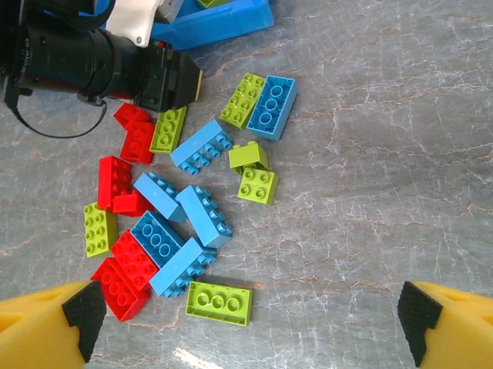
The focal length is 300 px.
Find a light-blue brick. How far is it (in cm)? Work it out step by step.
Location: (212, 232)
Opposite edges: (187, 187), (222, 245)
Size in pixels = sqrt((222 - 187)^2 + (245 - 187)^2) = 68 px
True size: about 6.9 cm
Distance from the camera = focal length * true size / size in pixels = 300 * 6.9 / 68 = 30.4 cm
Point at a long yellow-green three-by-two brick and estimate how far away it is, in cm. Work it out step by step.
Location: (218, 303)
Opposite edges: (216, 320), (221, 286)
Size in pixels = sqrt((221 - 216)^2 + (320 - 286)^2) = 34 px
True size: about 3.2 cm
Distance from the camera = focal length * true size / size in pixels = 300 * 3.2 / 34 = 28.2 cm
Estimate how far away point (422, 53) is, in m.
0.30
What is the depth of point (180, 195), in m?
0.31
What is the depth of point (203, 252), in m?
0.29
